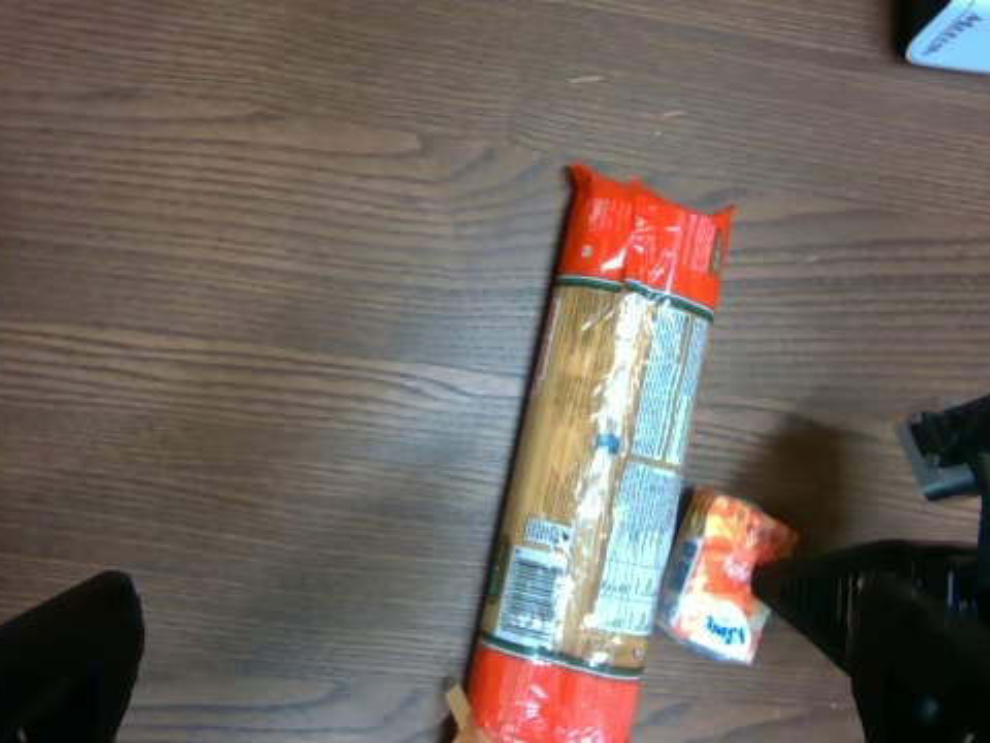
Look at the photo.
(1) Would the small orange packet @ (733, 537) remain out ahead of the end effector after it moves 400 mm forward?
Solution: no
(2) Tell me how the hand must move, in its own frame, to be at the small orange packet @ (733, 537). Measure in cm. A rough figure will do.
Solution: Move 12 cm right, 15 cm down and 19 cm forward.
